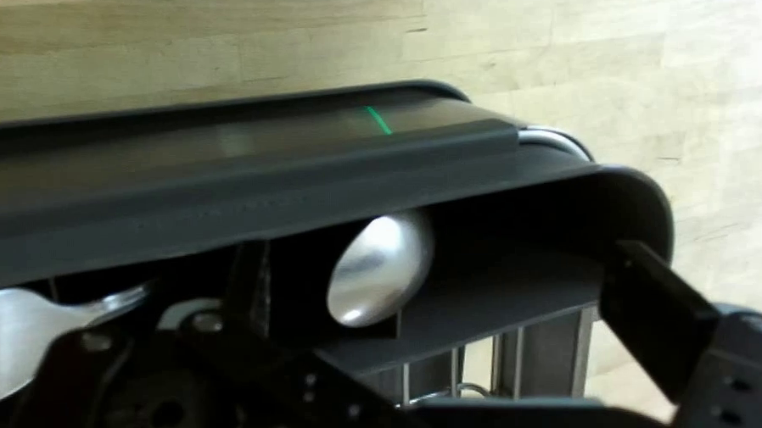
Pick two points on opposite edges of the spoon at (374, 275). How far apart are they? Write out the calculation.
True span ≈ 4.1 cm
Edges: (333, 318), (428, 222)
Span in pixels = √((428 − 333)² + (318 − 222)²) = 135 px
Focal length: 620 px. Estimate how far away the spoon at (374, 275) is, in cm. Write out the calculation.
Distance = focal length × true span ÷ span in pixels = 620 × 4.1 ÷ 135 = 18.8 cm
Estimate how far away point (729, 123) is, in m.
0.446
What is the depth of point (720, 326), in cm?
11.5
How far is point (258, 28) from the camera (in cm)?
29.2
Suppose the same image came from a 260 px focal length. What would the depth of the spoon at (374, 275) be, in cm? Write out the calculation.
Distance = focal length × true span ÷ span in pixels = 260 × 4.1 ÷ 135 = 7.9 cm
